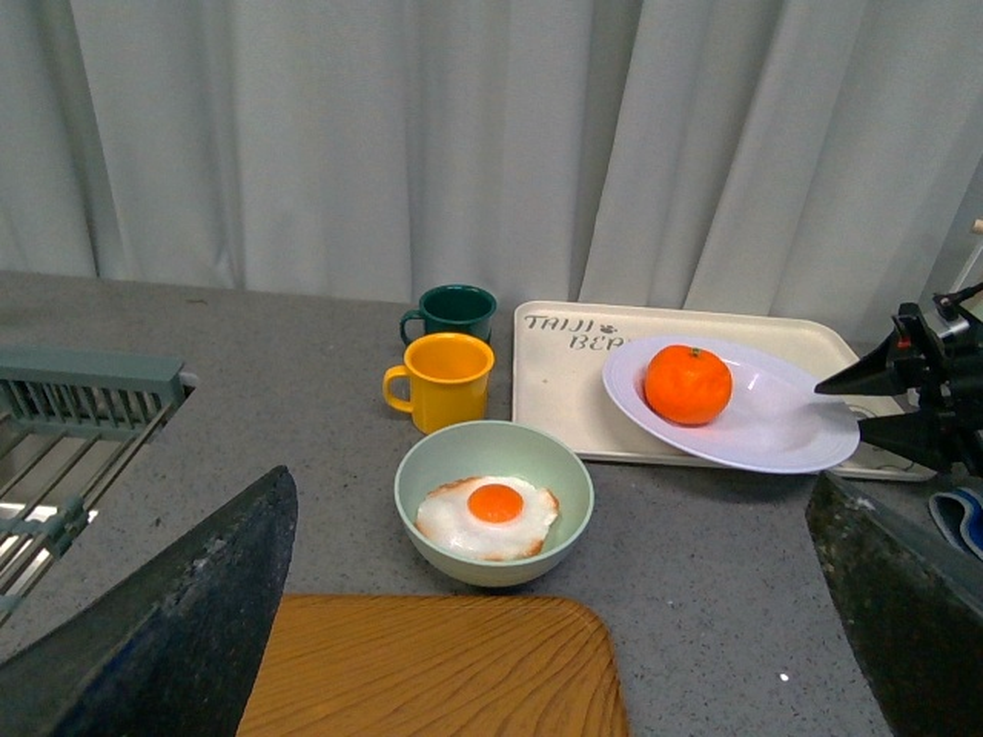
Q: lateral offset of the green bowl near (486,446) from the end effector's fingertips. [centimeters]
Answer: 1.3 cm to the left
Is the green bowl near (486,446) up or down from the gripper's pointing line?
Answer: down
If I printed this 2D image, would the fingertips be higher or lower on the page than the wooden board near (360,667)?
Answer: higher
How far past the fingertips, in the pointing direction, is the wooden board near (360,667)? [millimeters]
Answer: ~137 mm
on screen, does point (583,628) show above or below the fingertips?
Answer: below
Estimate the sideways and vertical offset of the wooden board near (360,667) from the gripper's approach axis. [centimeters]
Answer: 8.3 cm to the left, 24.5 cm down
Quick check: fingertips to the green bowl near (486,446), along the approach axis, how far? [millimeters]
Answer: ~300 mm
